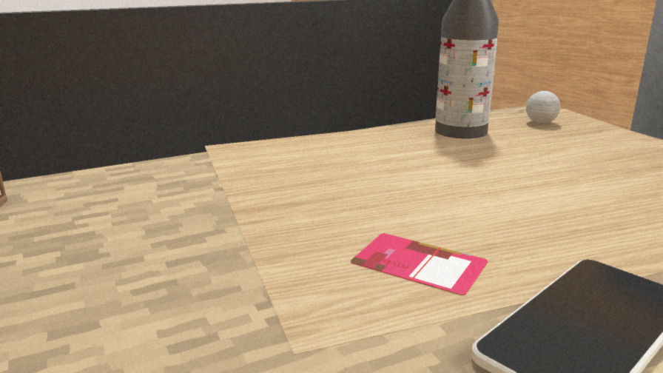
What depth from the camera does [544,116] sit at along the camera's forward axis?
0.72 meters

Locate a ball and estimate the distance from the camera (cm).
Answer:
(543,107), 71.6 cm

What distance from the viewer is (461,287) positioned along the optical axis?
37.0 centimetres

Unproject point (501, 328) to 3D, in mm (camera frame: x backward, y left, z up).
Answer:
(-317, -96, -80)

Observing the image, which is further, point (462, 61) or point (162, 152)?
point (162, 152)

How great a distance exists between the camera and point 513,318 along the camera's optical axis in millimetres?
325

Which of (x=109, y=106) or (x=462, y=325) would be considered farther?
(x=109, y=106)

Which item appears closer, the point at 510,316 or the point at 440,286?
the point at 510,316

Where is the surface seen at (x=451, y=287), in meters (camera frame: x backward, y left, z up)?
(-0.370, -0.079, -0.067)

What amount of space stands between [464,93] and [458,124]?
3.9cm

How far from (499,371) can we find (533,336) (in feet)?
0.12

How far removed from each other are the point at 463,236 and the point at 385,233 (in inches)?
2.41

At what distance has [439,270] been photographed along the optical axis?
390mm

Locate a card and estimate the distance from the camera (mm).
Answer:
(421, 263), 400 mm

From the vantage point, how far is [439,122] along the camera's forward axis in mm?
694

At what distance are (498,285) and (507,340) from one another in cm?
7.1

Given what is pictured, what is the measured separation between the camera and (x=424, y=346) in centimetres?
31.5

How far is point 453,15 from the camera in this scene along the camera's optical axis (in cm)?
64.1

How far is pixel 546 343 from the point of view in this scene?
0.30 meters
